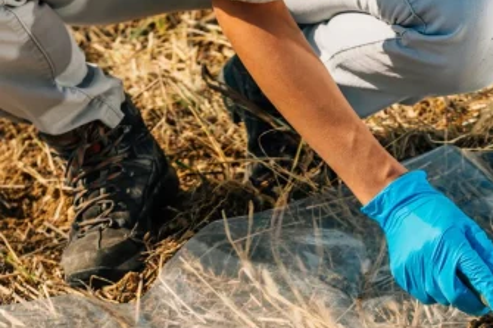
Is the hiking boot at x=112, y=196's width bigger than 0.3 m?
No
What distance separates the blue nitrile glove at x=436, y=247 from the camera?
1.58 m
